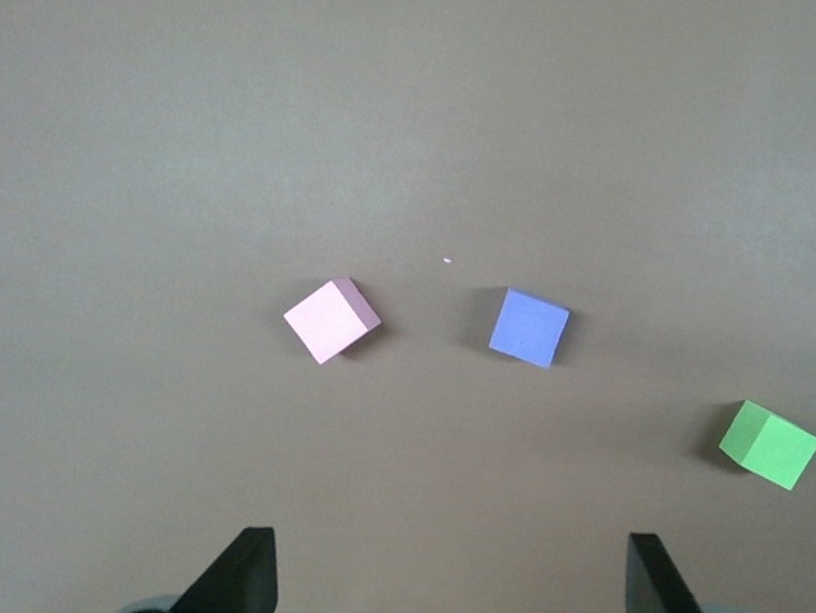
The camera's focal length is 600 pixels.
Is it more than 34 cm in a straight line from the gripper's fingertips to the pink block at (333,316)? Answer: Yes
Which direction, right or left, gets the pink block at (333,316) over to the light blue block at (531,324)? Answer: right
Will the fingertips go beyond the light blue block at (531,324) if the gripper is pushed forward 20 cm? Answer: No
